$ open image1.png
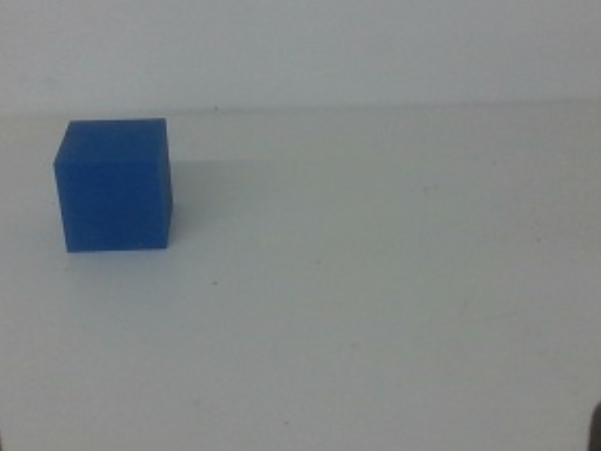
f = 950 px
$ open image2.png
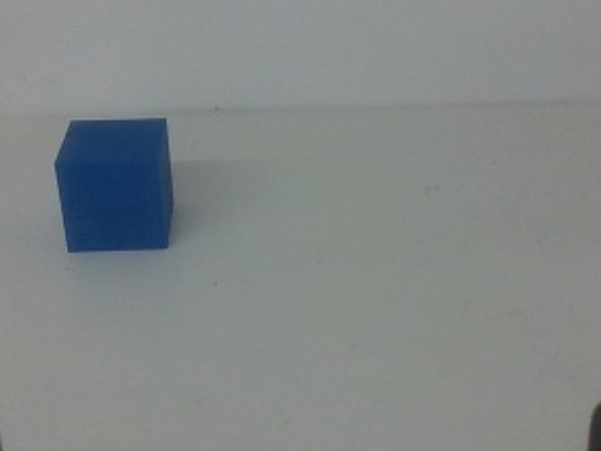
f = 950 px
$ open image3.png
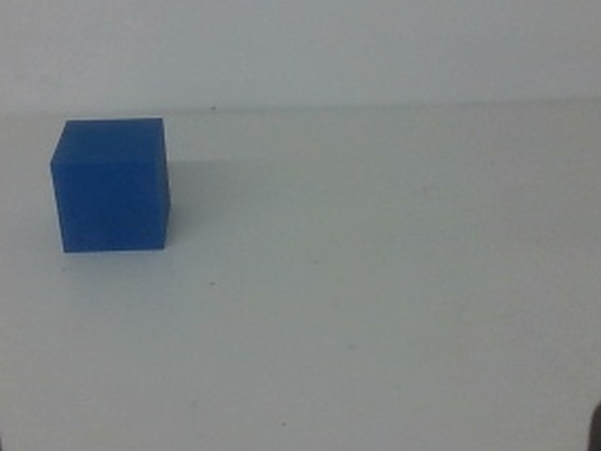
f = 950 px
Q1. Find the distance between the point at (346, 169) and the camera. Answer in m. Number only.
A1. 0.572

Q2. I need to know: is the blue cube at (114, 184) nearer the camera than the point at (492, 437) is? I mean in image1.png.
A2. no

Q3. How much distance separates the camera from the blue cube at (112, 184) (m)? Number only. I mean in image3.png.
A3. 0.470

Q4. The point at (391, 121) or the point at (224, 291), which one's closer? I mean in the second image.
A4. point at (224, 291)

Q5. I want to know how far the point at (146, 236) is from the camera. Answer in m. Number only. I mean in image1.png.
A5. 0.491

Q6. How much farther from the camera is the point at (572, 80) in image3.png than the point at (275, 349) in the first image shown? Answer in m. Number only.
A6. 0.231

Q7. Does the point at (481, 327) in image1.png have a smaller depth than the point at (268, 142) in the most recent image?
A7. yes

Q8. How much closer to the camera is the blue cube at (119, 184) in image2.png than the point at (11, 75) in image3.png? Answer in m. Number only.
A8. 0.174

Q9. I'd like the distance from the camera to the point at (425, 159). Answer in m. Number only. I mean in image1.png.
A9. 0.581

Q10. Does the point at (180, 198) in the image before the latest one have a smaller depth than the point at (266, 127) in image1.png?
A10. yes

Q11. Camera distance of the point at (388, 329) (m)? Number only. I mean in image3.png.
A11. 0.427

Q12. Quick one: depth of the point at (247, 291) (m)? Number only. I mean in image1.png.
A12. 0.459

